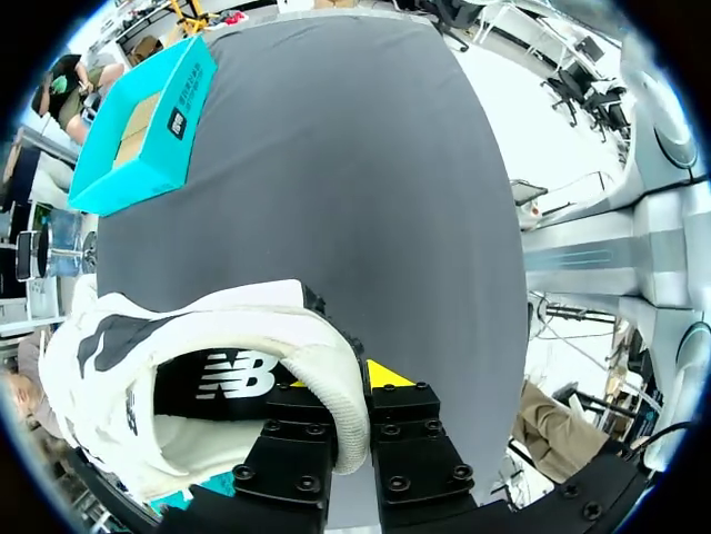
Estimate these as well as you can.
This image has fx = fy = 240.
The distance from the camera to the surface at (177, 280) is 330 millimetres.
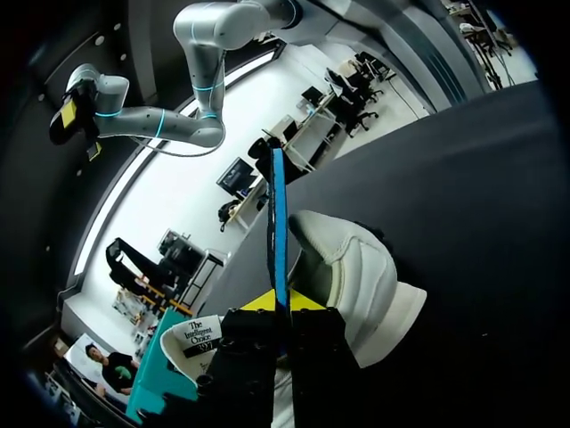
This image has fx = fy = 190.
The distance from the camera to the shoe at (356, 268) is 108 millimetres.
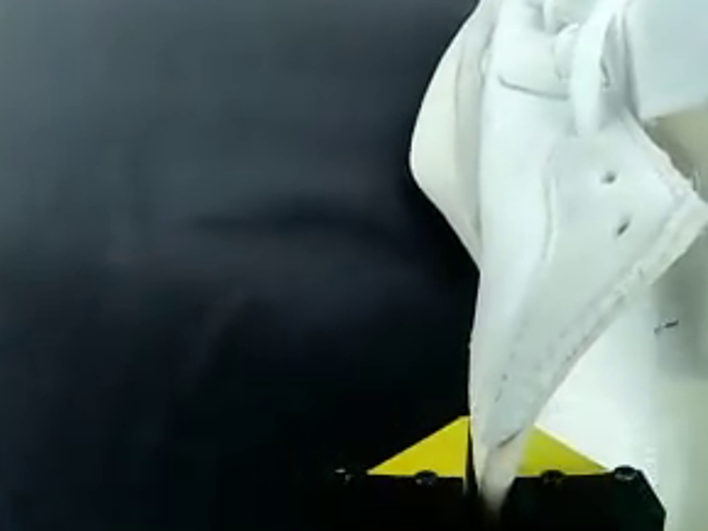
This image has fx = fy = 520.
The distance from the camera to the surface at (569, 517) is 75 millimetres.
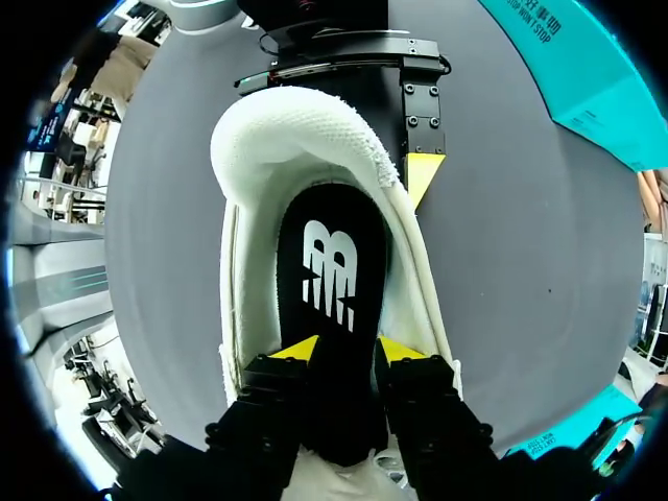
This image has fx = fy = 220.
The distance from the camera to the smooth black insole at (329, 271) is 114 millimetres.
